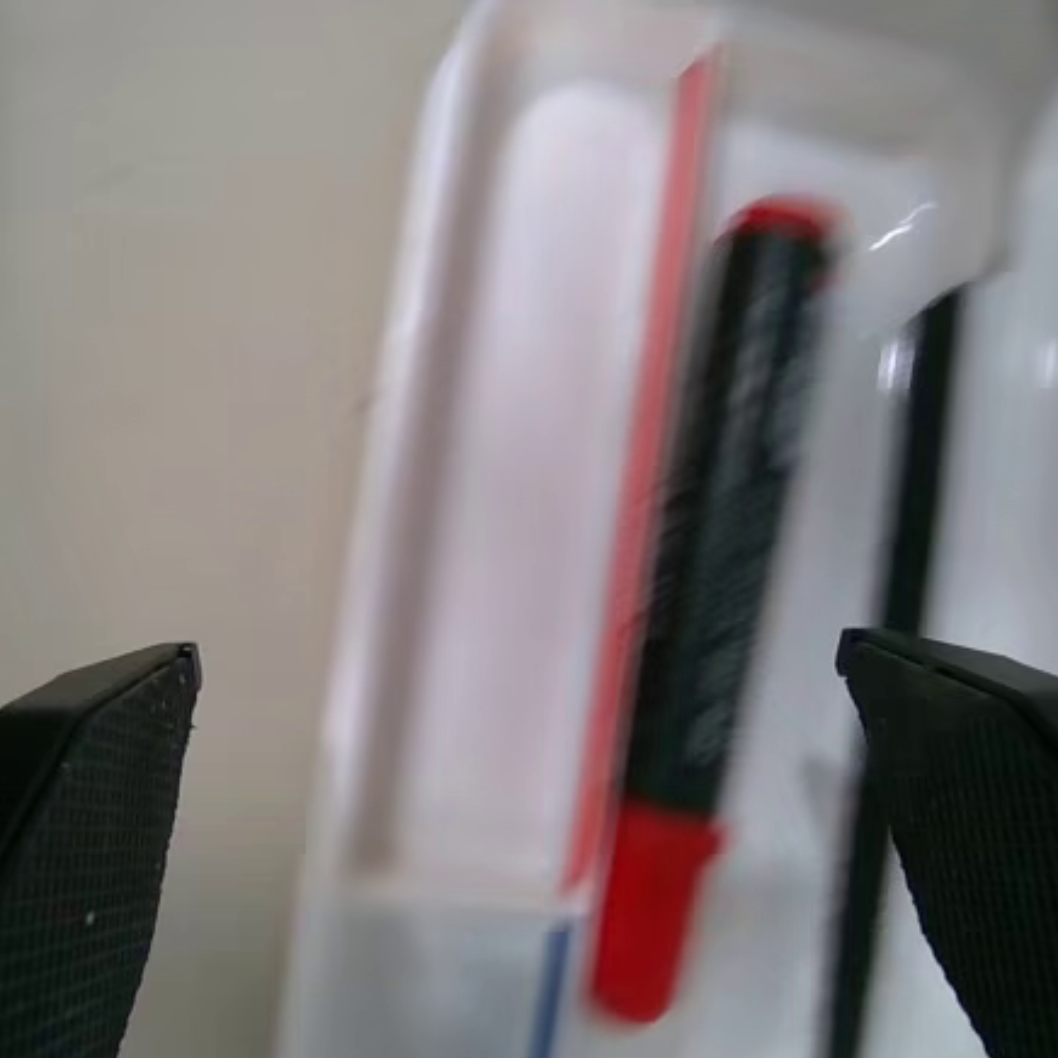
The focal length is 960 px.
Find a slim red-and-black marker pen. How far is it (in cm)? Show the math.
Pixel: (738, 430)
Edges: (621, 1016), (786, 197)
Size in the image = sqrt((786 - 621)^2 + (1016 - 197)^2) = 835 px
Real size: about 13.4 cm
Depth = focal length * real size / size in the image = 960 * 13.4 / 835 = 15.4 cm
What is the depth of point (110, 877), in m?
0.08
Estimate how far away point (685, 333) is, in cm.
15.6
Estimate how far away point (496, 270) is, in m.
0.15
